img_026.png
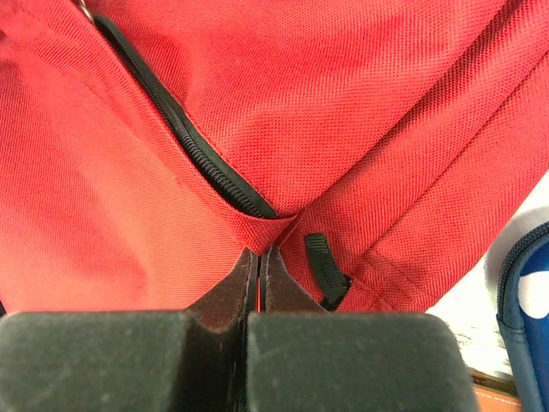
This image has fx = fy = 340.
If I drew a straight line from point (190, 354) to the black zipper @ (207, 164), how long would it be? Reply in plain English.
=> The distance separating point (190, 354) and the black zipper @ (207, 164) is roughly 99 millimetres.
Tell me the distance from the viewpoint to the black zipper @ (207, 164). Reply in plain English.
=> The depth of the black zipper @ (207, 164) is 131 millimetres.
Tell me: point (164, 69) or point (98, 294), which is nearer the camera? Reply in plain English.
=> Of the two, point (164, 69) and point (98, 294), the one nearest the camera is point (164, 69).
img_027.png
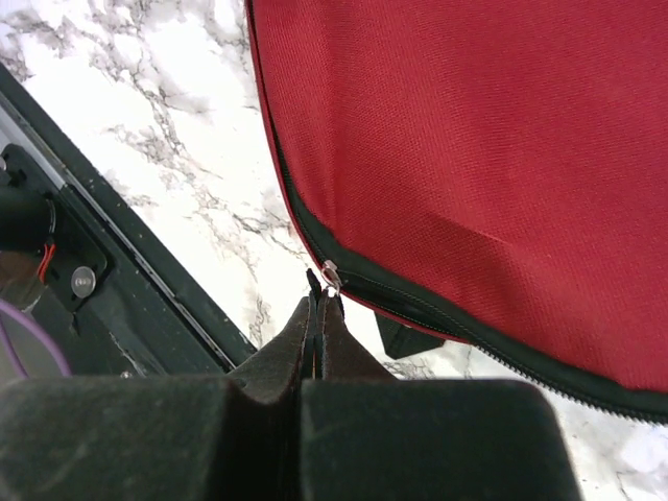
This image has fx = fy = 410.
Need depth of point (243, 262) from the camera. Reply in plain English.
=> From the lens, point (243, 262) is about 341 millimetres away.
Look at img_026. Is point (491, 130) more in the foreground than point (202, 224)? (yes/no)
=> yes
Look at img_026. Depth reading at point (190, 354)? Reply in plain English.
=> From the lens, point (190, 354) is about 41 millimetres away.
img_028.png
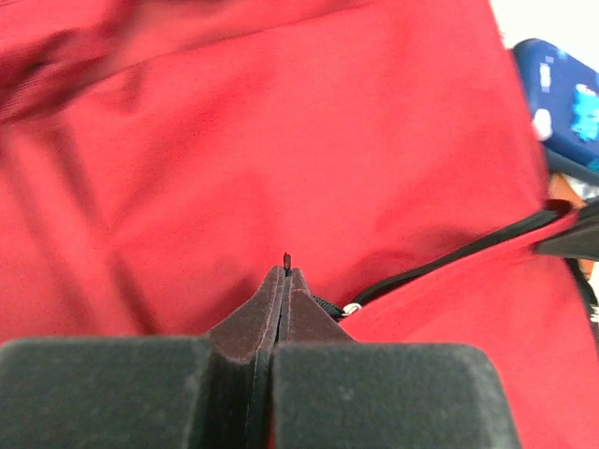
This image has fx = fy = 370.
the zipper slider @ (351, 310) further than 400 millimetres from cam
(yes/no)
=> no
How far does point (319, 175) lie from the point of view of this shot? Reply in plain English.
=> In this image, the depth of point (319, 175) is roughly 198 millimetres.
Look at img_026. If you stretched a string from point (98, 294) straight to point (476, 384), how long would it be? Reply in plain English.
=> The straight-line distance between point (98, 294) and point (476, 384) is 221 millimetres.
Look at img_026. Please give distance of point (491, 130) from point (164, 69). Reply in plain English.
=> The straight-line distance between point (491, 130) and point (164, 69) is 141 millimetres.
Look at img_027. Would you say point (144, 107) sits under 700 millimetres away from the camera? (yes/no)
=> yes
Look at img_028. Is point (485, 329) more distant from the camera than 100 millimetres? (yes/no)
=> yes
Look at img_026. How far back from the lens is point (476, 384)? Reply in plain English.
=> The estimated depth of point (476, 384) from the camera is 183 millimetres.
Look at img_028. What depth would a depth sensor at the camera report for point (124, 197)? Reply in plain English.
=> Measured from the camera, point (124, 197) is 163 millimetres away.
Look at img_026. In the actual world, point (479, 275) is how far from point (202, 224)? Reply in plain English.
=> In the real scene, point (479, 275) and point (202, 224) are separated by 152 millimetres, point to point.
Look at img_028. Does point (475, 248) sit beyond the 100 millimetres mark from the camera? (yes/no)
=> yes
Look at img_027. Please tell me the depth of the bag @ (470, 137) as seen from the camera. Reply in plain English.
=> The camera sees the bag @ (470, 137) at a depth of 156 millimetres.
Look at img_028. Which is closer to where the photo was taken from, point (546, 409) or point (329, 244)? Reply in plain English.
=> Comparing point (546, 409) with point (329, 244), the nearer to the camera is point (329, 244).
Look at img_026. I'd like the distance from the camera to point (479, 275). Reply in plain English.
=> The image puts point (479, 275) at a depth of 182 millimetres.
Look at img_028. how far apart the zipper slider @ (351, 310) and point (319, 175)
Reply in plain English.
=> Measured point to point, the zipper slider @ (351, 310) and point (319, 175) are 73 millimetres apart.
